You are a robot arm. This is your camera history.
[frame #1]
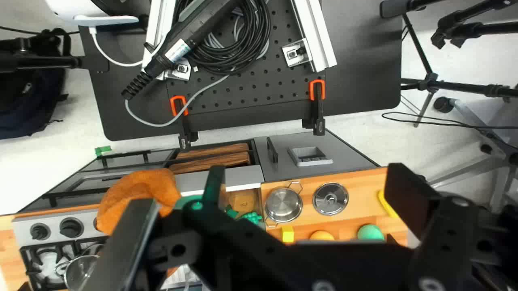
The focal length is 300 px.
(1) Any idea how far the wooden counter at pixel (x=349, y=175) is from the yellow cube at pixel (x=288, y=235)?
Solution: Roughly 22.6 cm.
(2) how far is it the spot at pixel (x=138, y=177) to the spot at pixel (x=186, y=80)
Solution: Roughly 40.6 cm.
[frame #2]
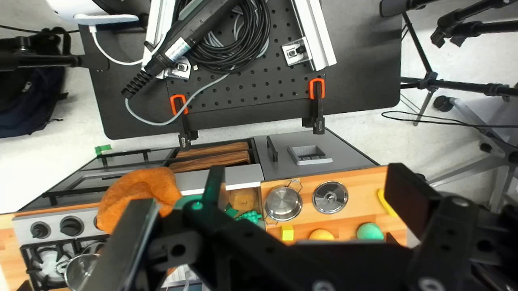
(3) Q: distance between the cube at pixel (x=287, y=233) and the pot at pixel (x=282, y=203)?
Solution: Roughly 8.5 cm.
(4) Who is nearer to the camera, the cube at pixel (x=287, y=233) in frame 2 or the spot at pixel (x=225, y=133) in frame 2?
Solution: The cube at pixel (x=287, y=233) in frame 2.
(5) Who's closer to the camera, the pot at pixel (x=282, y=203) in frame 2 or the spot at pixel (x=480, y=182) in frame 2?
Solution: The pot at pixel (x=282, y=203) in frame 2.
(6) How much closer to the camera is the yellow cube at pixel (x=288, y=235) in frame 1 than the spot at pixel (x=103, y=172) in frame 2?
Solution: 29.1 cm.
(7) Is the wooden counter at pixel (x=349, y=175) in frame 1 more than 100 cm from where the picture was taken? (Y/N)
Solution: N.
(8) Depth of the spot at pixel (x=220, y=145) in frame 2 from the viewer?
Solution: Roughly 129.1 cm.
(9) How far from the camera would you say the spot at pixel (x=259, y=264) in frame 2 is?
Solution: Roughly 7.9 cm.
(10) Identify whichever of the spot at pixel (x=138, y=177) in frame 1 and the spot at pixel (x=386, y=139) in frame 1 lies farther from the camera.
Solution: The spot at pixel (x=386, y=139) in frame 1.
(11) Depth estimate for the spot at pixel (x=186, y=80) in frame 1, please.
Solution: Roughly 56.5 cm.
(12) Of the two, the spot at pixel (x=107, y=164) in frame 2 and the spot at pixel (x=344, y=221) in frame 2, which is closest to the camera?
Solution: The spot at pixel (x=344, y=221) in frame 2.
